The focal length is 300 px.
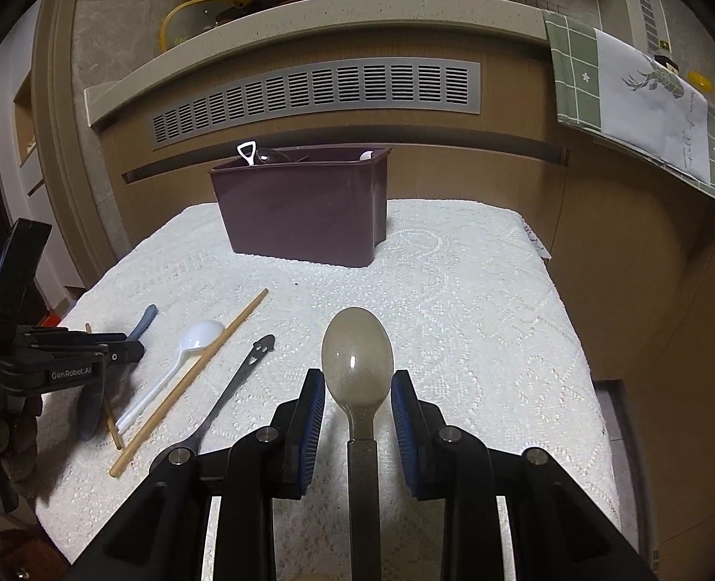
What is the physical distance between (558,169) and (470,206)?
6.47 inches

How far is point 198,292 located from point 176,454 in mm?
242

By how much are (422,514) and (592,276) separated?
53.3 centimetres

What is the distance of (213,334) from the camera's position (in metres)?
0.22

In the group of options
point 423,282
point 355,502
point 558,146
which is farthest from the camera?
point 558,146

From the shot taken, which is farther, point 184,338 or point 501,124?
point 501,124

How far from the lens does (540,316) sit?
21.3 centimetres

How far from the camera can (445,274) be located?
26.9 centimetres

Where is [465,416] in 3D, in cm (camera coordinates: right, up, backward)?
(6.4, -7.4, -15.5)

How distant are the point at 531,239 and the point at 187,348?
0.47 metres

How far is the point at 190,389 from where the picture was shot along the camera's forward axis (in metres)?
0.18

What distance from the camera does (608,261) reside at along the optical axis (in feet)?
1.30

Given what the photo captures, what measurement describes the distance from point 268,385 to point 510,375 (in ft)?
0.53

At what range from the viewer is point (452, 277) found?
0.26 m

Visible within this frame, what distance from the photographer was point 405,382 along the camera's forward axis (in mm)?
111

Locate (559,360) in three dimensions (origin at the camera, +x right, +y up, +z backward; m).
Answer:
(0.149, -0.050, -0.175)

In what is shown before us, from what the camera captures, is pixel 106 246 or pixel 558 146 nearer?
pixel 558 146

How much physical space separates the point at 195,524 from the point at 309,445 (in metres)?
0.04

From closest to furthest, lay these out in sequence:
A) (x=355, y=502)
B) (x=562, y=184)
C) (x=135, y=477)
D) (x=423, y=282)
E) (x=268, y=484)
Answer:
(x=268, y=484), (x=355, y=502), (x=135, y=477), (x=423, y=282), (x=562, y=184)

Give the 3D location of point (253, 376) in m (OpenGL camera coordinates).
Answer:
(-0.072, -0.059, -0.188)

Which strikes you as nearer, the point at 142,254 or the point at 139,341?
the point at 139,341

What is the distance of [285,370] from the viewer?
7.57 inches

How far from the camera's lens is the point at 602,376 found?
1.813 ft
